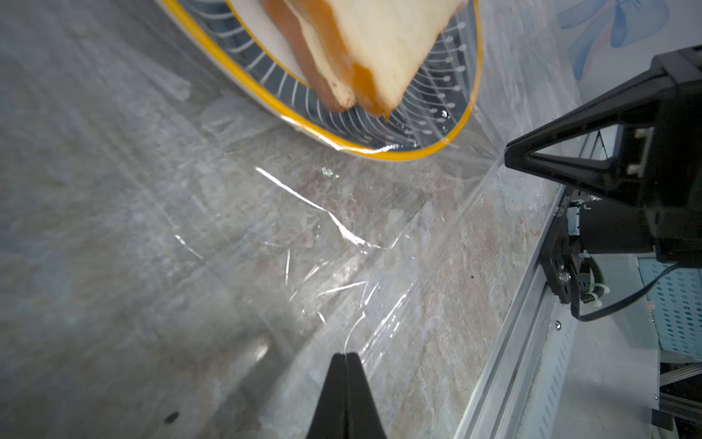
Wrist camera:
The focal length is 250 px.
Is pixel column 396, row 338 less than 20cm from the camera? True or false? true
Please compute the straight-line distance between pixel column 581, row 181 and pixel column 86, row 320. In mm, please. approximately 268mm
